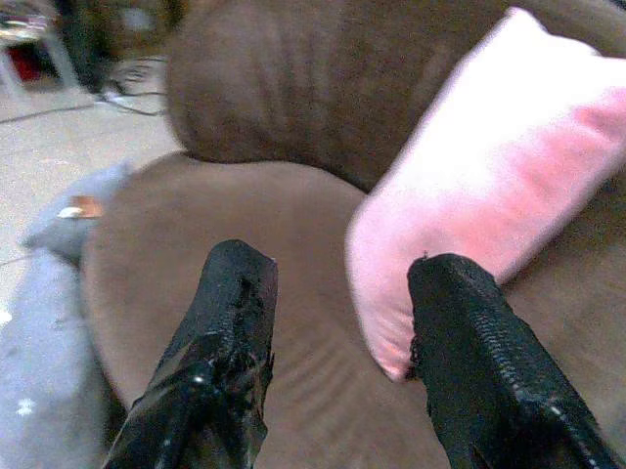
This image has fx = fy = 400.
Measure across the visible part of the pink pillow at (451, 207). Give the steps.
True size ~ 36.6 cm
Opposite edges: (356, 307), (596, 56)
Size in the image = sqrt((596 - 356)**2 + (307 - 56)**2) = 347 px
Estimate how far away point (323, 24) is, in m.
0.716
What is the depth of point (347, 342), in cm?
52.3
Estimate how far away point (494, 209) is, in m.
0.363
